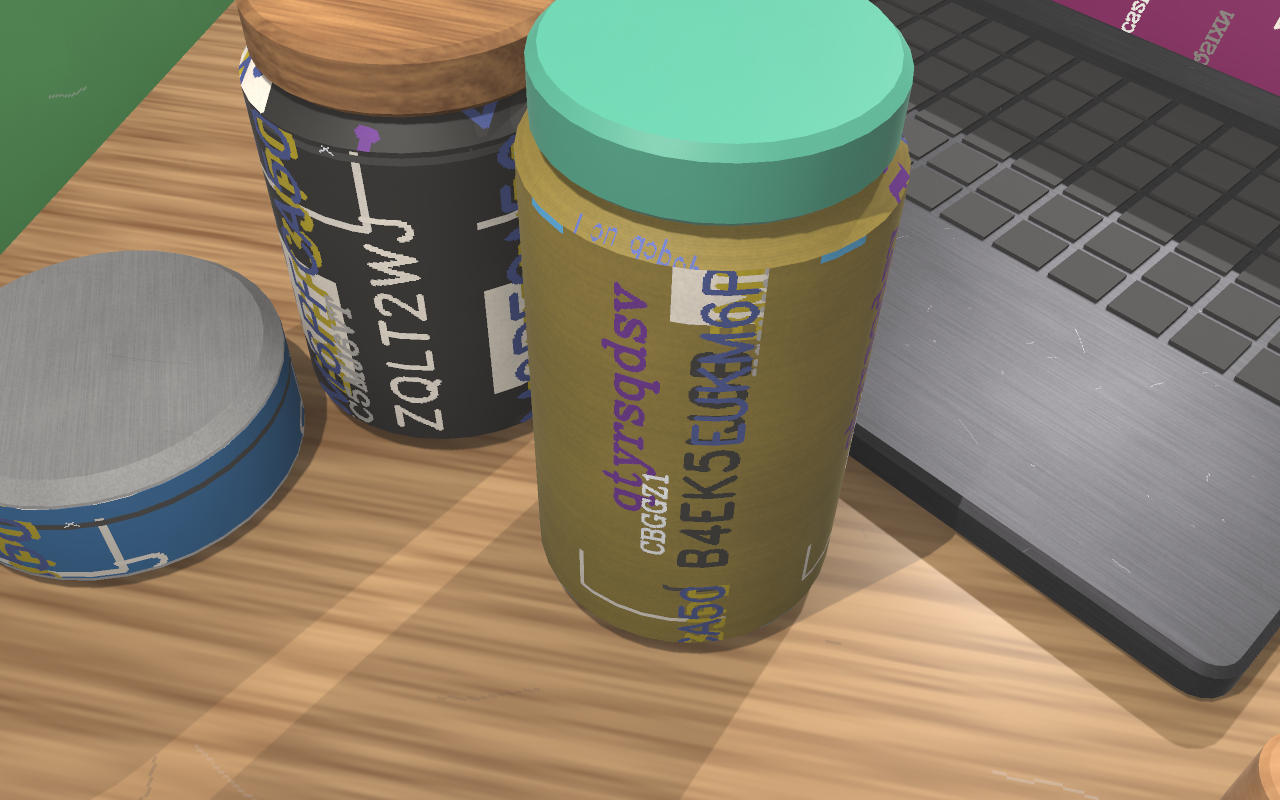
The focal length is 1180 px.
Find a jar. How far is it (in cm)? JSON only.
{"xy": [703, 292], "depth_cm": 18.6}
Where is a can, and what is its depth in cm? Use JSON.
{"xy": [138, 412], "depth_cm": 26.4}
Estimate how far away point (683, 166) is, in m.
0.172
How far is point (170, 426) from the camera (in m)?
0.261
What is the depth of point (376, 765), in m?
0.244
